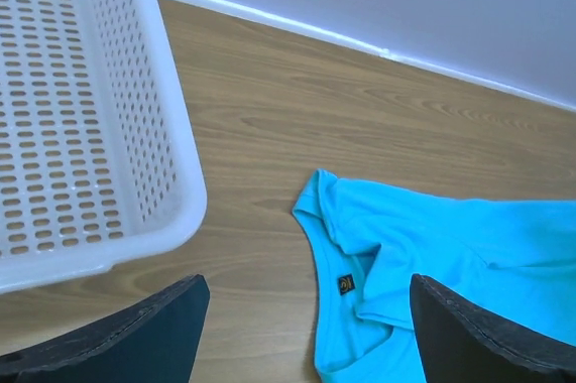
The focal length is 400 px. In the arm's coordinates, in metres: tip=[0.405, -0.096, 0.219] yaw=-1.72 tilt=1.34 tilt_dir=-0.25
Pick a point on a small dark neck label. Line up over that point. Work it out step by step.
Small dark neck label: at (346, 282)
Going straight down, the gripper lands at: (214, 355)
Gap right in the picture ~ 0.115 m
Gap up in the picture ~ 0.073 m
Picture right, in the arm's axes = (cos(yaw), sin(yaw)) = (cos(-1.72), sin(-1.72)) = (-0.149, -0.989)
Picture up, in the arm's axes = (-sin(yaw), cos(yaw)) = (0.989, -0.149)
Move = gap right * picture right + gap up * picture up = 0.115 * (-0.149, -0.989) + 0.073 * (0.989, -0.149) = (0.055, -0.125) m
Target = tip + move = (0.405, -0.096) + (0.055, -0.125) = (0.460, -0.221) m
Distance to move = sqrt(0.055**2 + (-0.125)**2) = 0.137 m
Lined up already (within 0.02 m)? 0.137 >= 0.02, so no
